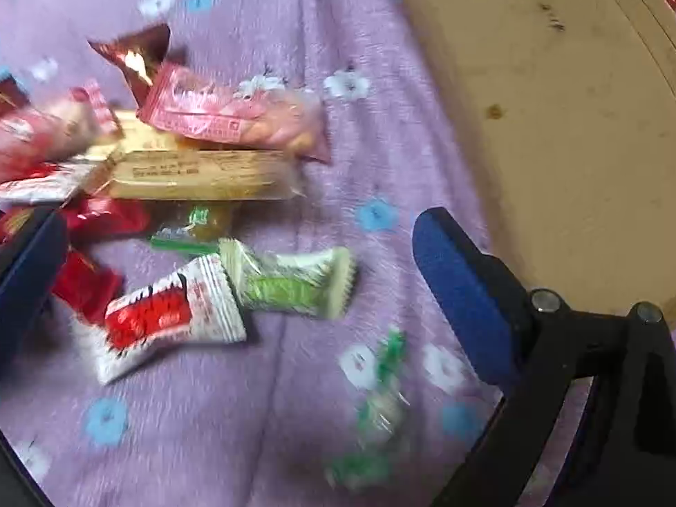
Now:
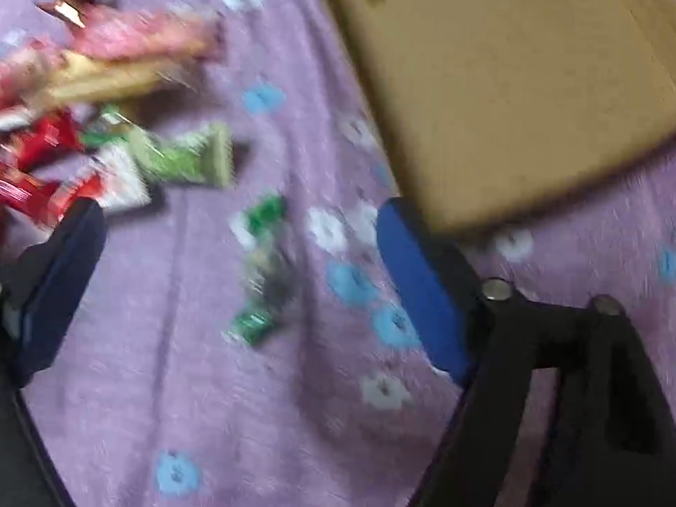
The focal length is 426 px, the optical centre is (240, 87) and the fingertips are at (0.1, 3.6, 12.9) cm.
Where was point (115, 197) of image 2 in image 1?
[204, 325]
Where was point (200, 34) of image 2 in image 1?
[306, 127]
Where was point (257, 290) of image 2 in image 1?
[383, 438]
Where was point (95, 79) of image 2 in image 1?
[171, 164]
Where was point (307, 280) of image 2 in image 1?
[419, 421]
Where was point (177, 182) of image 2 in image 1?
[278, 310]
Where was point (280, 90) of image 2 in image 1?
[397, 208]
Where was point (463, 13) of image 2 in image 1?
[572, 137]
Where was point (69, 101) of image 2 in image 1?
[137, 189]
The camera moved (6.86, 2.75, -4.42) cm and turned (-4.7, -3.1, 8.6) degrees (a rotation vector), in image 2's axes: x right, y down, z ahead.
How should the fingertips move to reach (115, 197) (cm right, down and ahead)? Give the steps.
In image 1: (204, 325)
Lens distortion: large, but it mostly cancels out here
Corrected for the turn = (204, 325) rotated by (4.7, 3.1, -8.6) degrees = (260, 282)
Disparity in x = 260 − 115 = 145 px
Pixels from centre = 260 − 240 = 20 px
Depth = (focal length × move right − pixels from centre × move ahead) ÷ disparity = (426 × 6.86 − 20 × (-4.42)) ÷ 145 = (2922.36 − (-88.4)) ÷ 145 = 3010.76 ÷ 145 = 20.8 cm
Right of the camera ≈ -6.5 cm
Down from the camera ≈ 5.7 cm
Offset = (right, down, depth) − fingertips = (-6.5, 5.7, 20.8) − (0.1, 3.6, 12.9) = (-6.6, 2.1, 7.9) cm
Is that point where the fingertips would close? no
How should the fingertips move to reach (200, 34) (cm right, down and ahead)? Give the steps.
In image 1: (306, 127)
Lens distortion: small
Corrected for the turn = (306, 127) rotated by (4.7, 3.1, -8.6) degrees = (332, 80)
Disparity in x = 332 − 200 = 132 px
Pixels from centre = 332 − 240 = 92 px
Depth = (focal length × move right − pixels from centre × move ahead) ÷ disparity = (426 × 6.86 − 92 × (-4.42)) ÷ 132 = (2922.36 − (-406.64)) ÷ 132 = 3329 ÷ 132 = 25.2 cm
Right of the camera = (x − centre x) × depth ÷ focal length = (200 − 240) × 25.2 ÷ 426 = -2.4 cm
Down from the camera = (y − centre y) × depth ÷ focal length = (34 − 87) × 25.2 ÷ 426 = -3.1 cm
Offset = (right, down, depth) − fingertips = (-2.4, -3.1, 25.2) − (0.1, 3.6, 12.9) = (-2.5, -6.7, 12.3) cm
Is that point where the fingertips would close? no
